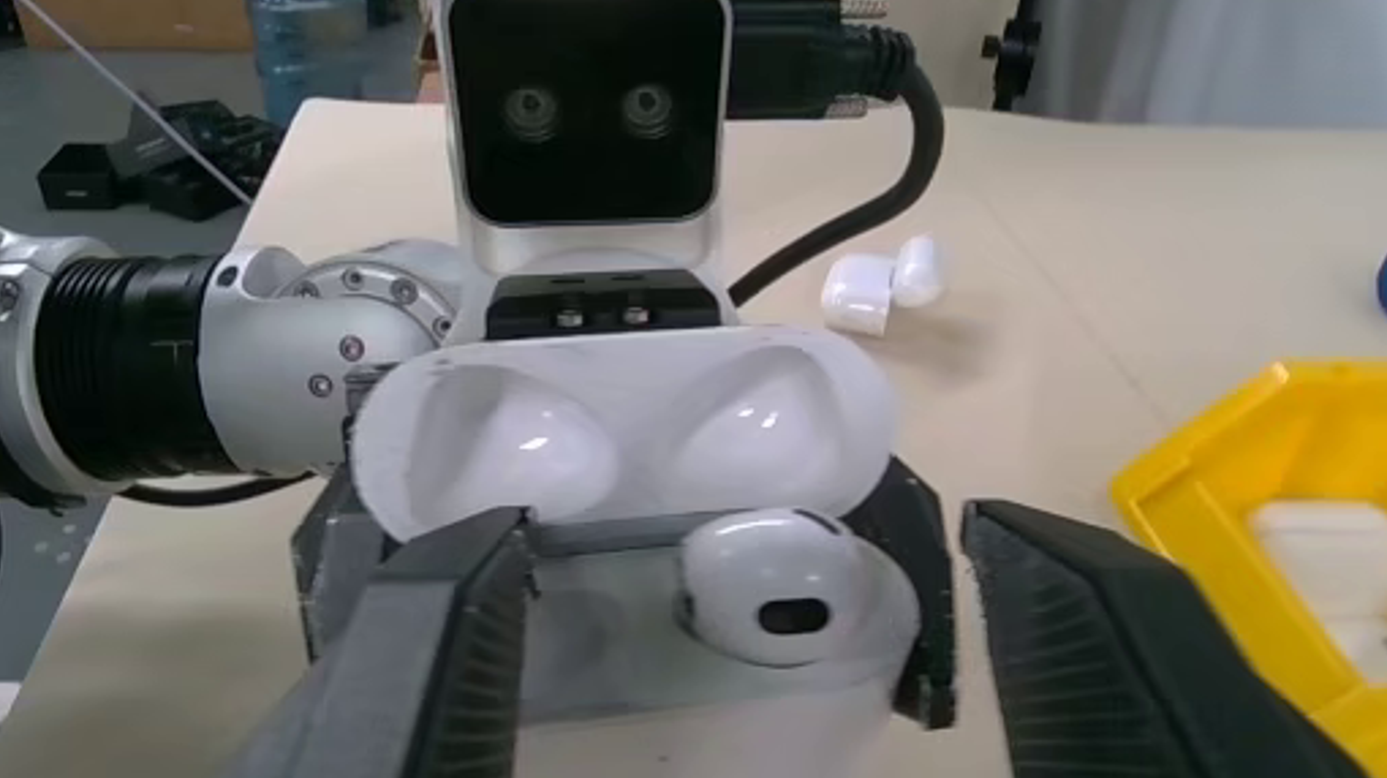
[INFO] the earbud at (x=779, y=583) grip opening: 2.0 centimetres
